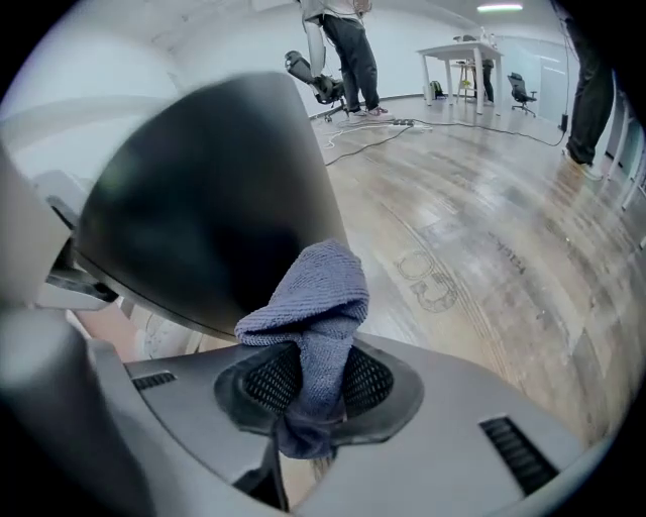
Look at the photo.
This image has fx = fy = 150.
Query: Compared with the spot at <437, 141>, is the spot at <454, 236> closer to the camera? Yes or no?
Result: Yes
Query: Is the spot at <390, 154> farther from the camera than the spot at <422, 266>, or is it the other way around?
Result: Between the spot at <390, 154> and the spot at <422, 266>, the greater distance from the camera belongs to the spot at <390, 154>.
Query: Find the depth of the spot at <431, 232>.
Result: From the viewpoint of this photo, the spot at <431, 232> is 0.252 meters away.
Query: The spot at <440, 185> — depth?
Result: The z-distance from the camera to the spot at <440, 185> is 0.316 meters.
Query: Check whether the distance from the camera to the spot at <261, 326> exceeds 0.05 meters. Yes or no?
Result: Yes
